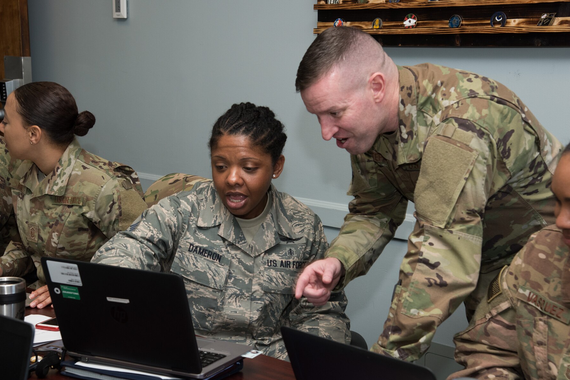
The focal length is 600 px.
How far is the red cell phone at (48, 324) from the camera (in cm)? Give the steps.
Opposite edges: (35, 327), (57, 321)
Physical span across the view ~ 6.0 cm
Apparent span = sqrt((57 - 35)**2 + (327 - 321)**2) = 23 px
Distance from the camera = focal length * physical span / apparent span = 600 * 6.0 / 23 = 156.5 cm
